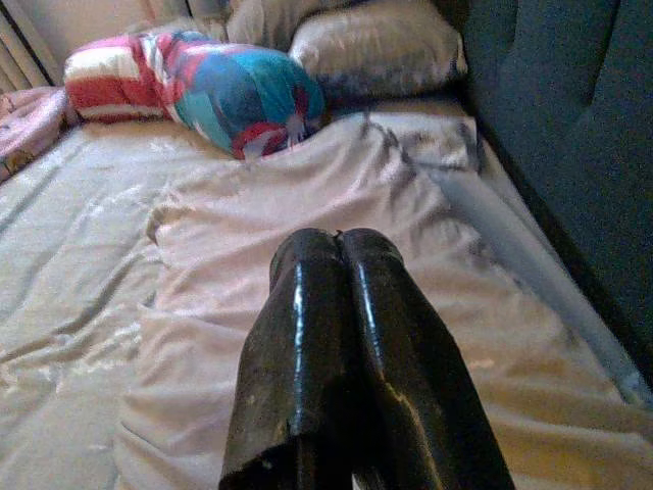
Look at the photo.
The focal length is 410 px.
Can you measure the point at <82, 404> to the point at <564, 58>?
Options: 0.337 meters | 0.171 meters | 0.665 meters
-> 0.665 meters
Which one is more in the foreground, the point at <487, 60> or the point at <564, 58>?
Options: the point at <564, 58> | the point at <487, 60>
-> the point at <564, 58>
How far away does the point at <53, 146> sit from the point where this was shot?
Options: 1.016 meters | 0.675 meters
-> 1.016 meters
